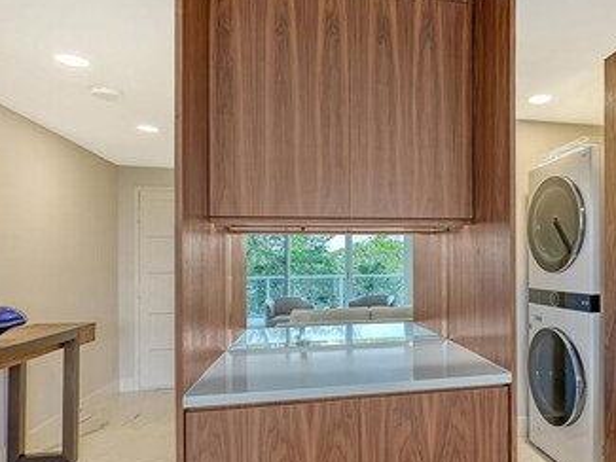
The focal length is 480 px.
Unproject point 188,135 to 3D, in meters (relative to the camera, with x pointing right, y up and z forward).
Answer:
(-0.30, 0.25, 1.43)

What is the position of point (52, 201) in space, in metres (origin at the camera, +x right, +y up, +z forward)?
(-1.75, 0.18, 3.94)

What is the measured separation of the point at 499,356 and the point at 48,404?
11.2ft

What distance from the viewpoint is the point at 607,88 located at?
6.81ft

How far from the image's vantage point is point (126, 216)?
16.6 feet

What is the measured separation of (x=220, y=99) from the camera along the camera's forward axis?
1.72 m

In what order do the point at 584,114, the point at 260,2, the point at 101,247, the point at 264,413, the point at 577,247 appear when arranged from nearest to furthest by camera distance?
the point at 264,413, the point at 260,2, the point at 577,247, the point at 584,114, the point at 101,247

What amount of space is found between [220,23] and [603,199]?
6.00ft

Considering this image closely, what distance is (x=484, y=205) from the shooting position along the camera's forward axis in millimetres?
1601

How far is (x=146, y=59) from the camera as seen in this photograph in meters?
2.50

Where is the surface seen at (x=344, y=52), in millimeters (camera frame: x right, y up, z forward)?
(146, 617, 1732)

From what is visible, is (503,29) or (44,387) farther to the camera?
(44,387)

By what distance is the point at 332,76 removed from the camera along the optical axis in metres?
1.73

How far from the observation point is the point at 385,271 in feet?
7.62

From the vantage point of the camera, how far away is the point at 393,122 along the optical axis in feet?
5.66

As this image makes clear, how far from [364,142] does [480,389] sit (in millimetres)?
925

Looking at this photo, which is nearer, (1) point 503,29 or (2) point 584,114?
(1) point 503,29

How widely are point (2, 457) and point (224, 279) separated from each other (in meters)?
2.15

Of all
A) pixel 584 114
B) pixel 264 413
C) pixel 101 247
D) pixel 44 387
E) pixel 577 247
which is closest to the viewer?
pixel 264 413

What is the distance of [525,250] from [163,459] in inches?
105

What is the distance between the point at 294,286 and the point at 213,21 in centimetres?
118

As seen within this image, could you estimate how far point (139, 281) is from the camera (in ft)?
16.5
